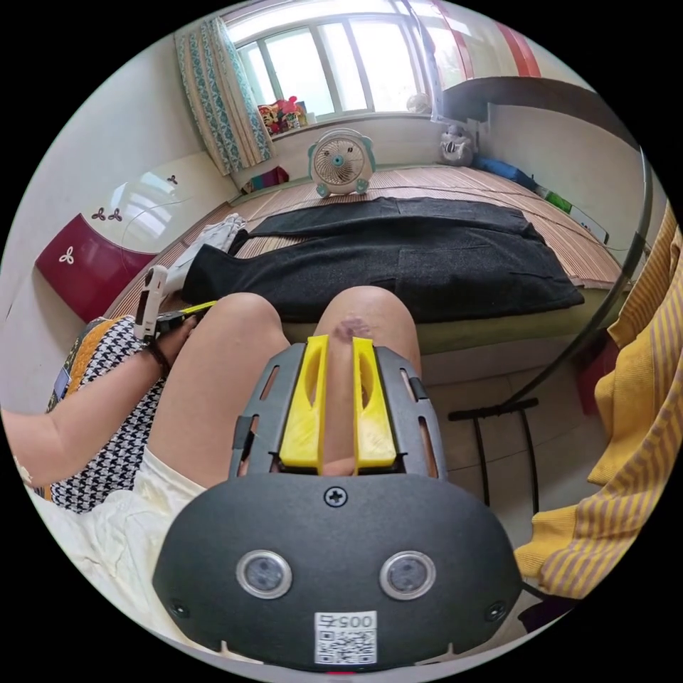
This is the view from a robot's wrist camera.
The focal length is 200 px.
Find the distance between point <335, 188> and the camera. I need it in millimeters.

Roughly 850 mm from the viewpoint.

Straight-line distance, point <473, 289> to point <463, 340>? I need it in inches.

Around 4.9 in, point to point.

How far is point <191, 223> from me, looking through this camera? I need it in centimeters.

Point <191, 223> sits about 115.7 cm away.

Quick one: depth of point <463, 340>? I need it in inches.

I'd say 16.7 in.

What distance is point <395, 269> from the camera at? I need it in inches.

16.7 in.

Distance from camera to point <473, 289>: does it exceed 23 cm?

Yes

